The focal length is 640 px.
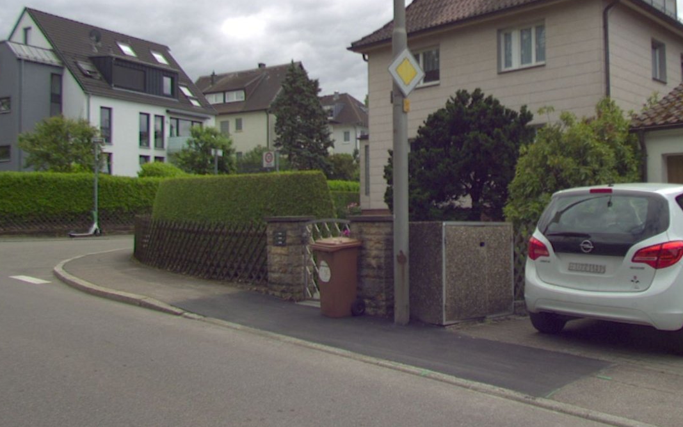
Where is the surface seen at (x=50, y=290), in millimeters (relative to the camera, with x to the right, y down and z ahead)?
(-4605, 1175, 10792)

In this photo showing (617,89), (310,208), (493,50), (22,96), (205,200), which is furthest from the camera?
(22,96)

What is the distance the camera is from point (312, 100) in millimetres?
52900

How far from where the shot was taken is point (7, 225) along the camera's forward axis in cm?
2687

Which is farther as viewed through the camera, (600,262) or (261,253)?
(261,253)

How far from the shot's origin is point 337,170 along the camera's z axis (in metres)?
55.9

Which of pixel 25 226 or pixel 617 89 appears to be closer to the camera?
pixel 617 89

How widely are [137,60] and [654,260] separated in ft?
160

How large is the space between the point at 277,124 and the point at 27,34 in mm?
18718

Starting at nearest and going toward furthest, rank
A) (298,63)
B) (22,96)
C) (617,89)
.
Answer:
(617,89) < (22,96) < (298,63)

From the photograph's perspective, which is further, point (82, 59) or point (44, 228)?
point (82, 59)

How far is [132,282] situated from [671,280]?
8.16 m

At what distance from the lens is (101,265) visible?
532 inches

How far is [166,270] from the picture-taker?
1248 cm

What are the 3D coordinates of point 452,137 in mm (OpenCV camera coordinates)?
(2432, -1604, 13702)

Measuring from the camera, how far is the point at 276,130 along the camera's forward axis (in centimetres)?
5435

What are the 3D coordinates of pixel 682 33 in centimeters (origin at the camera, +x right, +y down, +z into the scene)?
(1083, -554, 1909)

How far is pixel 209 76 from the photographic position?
61.4 m

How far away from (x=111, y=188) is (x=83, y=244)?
6.89 meters

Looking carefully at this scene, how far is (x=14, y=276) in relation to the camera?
12.8 m

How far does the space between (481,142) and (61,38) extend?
40.1 metres

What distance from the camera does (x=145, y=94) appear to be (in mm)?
46001

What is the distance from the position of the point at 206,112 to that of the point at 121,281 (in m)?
40.6
